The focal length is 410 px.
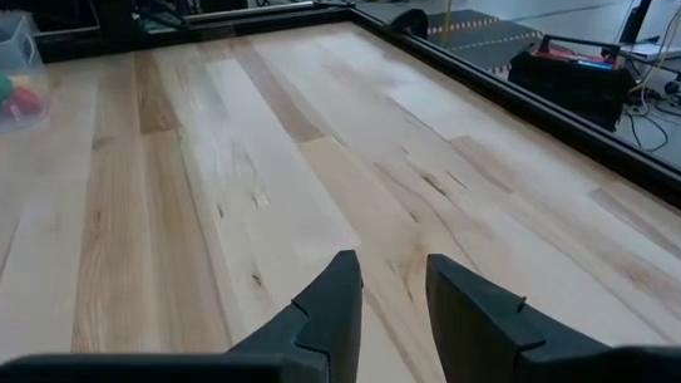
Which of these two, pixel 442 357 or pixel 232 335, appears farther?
pixel 232 335

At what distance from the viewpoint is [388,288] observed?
24.2 cm

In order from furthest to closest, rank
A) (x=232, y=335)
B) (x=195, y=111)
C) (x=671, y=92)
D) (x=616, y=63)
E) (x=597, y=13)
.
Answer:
1. (x=597, y=13)
2. (x=671, y=92)
3. (x=616, y=63)
4. (x=195, y=111)
5. (x=232, y=335)

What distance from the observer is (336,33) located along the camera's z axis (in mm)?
680

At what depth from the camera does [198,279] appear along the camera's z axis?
25.4 cm

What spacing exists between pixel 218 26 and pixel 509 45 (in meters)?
3.21

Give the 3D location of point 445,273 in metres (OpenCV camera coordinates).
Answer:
(0.024, 0.018, 0.090)

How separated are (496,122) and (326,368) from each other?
0.40m

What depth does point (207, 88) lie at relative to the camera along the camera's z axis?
500mm

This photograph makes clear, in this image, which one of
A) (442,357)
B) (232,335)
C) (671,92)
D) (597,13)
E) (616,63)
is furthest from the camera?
(597,13)

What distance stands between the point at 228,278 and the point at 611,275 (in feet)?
0.78

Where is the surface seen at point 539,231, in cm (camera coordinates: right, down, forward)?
(13.9, 2.8, 27.7)

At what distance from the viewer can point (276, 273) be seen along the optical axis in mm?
256

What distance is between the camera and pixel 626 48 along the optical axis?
2.93 metres

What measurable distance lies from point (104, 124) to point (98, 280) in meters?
0.23

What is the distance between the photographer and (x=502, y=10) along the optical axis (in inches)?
163.10

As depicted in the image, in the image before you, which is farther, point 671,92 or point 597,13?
point 597,13

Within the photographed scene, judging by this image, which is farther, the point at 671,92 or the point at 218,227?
the point at 671,92

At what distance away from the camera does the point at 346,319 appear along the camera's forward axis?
7.7 cm

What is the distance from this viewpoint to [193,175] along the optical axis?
348mm

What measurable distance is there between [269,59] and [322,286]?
0.54m

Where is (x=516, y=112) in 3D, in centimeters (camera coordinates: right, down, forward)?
(18.4, -8.3, 42.2)

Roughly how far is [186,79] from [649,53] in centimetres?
332.8
